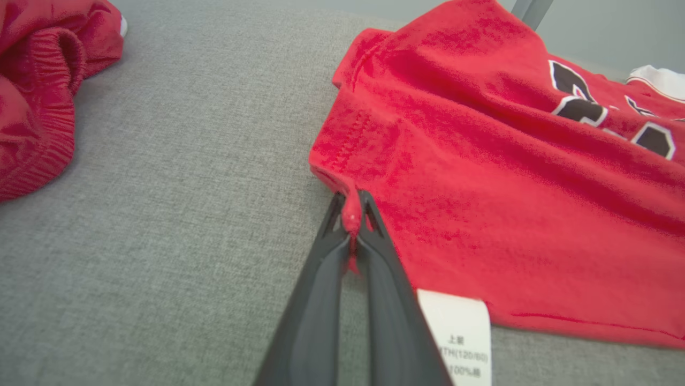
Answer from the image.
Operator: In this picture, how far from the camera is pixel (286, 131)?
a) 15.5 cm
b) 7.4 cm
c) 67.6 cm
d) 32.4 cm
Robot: a
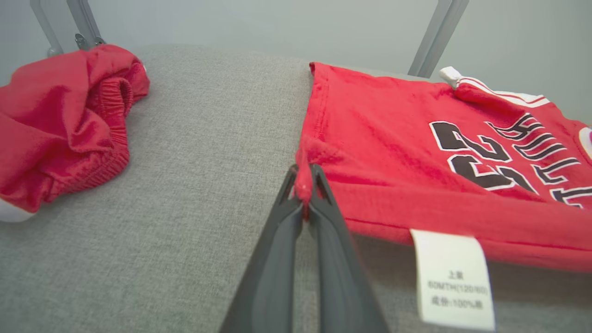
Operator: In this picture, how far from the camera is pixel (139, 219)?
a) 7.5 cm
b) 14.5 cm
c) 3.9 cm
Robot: b
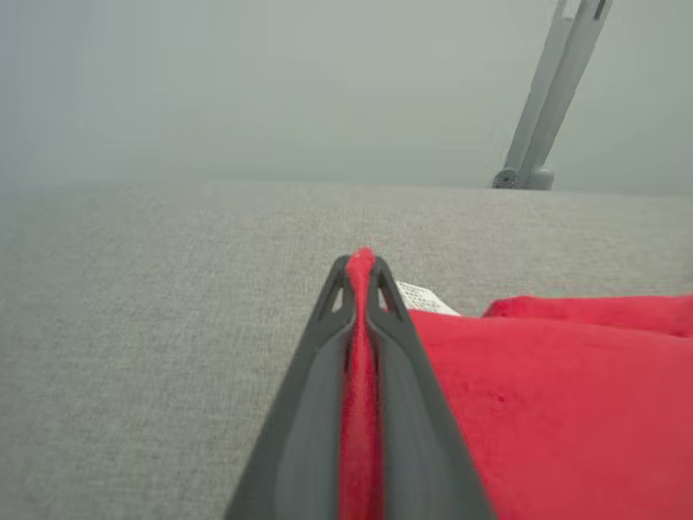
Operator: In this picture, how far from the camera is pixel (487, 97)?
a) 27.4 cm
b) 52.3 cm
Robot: b
